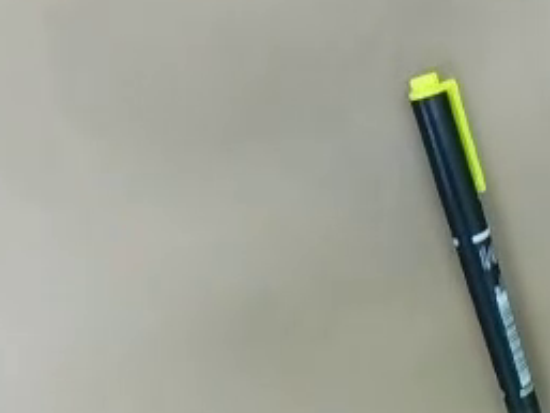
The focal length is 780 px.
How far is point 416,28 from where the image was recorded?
21.2 centimetres

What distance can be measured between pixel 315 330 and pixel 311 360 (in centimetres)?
1.1

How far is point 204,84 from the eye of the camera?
9.22 inches

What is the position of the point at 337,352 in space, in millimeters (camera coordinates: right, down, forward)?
(19, 46, 245)

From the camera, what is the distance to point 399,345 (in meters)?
0.238

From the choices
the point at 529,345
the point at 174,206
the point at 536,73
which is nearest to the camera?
the point at 536,73

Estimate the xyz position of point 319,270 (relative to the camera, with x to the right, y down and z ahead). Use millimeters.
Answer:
(14, 20, 239)

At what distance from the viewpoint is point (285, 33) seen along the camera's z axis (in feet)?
0.732

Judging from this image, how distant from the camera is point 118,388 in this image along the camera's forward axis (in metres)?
0.273

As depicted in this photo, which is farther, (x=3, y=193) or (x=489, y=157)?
(x=3, y=193)

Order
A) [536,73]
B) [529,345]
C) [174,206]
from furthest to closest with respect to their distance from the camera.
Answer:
[174,206]
[529,345]
[536,73]

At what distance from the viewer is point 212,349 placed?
0.257 m

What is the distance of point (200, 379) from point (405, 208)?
0.309 ft

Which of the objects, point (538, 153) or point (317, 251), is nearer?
point (538, 153)

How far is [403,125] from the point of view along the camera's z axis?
22.0 cm

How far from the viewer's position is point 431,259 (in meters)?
0.228

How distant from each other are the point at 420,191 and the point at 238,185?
56mm

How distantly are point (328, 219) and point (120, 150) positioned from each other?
0.071 meters

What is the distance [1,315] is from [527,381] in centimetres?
18.9

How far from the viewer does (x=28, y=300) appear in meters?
0.274

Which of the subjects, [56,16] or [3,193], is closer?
[56,16]

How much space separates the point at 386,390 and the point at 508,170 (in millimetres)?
82

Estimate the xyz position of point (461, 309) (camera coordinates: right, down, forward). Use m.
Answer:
(0.056, 0.031, 0.229)
